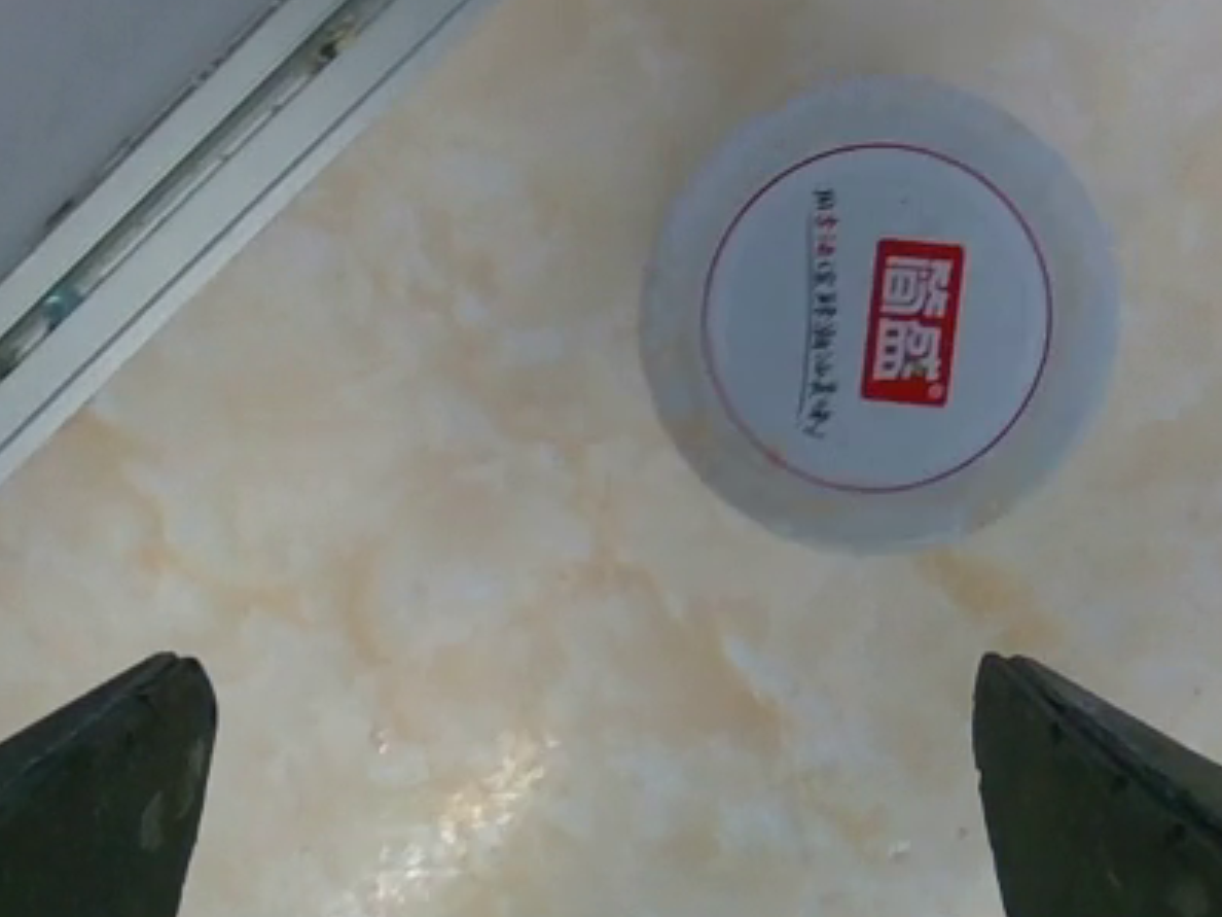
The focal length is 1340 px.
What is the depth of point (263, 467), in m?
0.278
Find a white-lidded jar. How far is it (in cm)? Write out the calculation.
Position in the image: (877, 331)
Opposite edges: (728, 501), (1029, 133)
Span in the image = sqrt((1029 - 728)^2 + (501 - 133)^2) = 475 px
True span ≈ 6.0 cm
Distance = focal length * true span / span in the image = 1340 * 6.0 / 475 = 16.9 cm
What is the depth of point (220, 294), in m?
0.276
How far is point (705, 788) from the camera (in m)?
0.276
